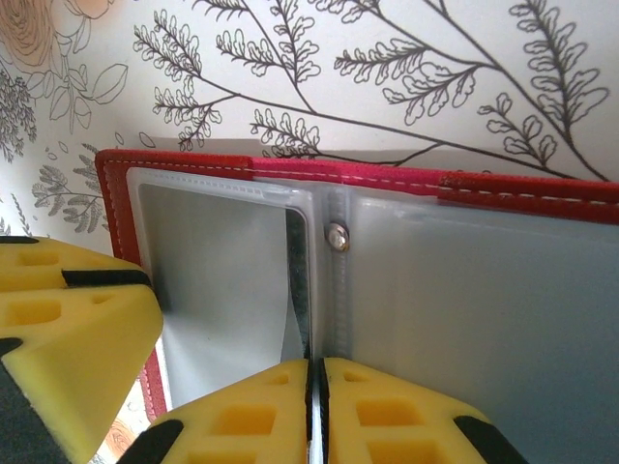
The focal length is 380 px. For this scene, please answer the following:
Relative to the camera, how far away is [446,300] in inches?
2.77

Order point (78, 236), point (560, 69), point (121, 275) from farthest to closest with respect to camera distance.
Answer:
1. point (78, 236)
2. point (121, 275)
3. point (560, 69)

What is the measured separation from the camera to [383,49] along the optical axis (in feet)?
0.22

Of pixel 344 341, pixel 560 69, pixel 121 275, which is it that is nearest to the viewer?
pixel 560 69

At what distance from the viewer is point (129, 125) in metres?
0.11

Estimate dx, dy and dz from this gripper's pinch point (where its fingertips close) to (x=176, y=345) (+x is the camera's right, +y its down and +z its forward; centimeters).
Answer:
(-4.6, 0.2, 3.1)

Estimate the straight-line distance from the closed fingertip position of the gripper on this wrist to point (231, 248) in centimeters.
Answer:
3.8

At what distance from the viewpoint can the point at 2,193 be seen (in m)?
0.17

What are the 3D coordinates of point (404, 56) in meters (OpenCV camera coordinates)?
(0.016, -0.031, 0.067)

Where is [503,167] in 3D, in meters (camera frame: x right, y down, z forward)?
(0.033, -0.011, 0.064)

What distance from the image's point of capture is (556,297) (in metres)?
0.06

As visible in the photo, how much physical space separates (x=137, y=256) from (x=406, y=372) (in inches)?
3.48

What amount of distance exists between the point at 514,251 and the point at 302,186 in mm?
42

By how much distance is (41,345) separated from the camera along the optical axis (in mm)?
73

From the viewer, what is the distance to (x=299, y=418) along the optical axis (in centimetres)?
6.3

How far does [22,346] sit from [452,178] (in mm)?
86

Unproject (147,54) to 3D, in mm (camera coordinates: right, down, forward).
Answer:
(-44, -47, 99)

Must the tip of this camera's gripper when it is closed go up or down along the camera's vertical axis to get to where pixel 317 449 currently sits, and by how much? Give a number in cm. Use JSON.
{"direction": "down", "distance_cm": 1.9}

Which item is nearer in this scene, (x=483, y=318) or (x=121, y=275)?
(x=483, y=318)

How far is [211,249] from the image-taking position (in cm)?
10.1

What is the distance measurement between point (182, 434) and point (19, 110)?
0.15 m

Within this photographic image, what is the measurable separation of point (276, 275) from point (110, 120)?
7.4 centimetres

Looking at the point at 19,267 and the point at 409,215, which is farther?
the point at 19,267

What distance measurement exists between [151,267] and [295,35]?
0.08 m

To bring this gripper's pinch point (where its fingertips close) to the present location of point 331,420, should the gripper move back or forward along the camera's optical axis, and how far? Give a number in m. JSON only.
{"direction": "back", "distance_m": 0.029}

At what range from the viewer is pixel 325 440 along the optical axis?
9.1 cm
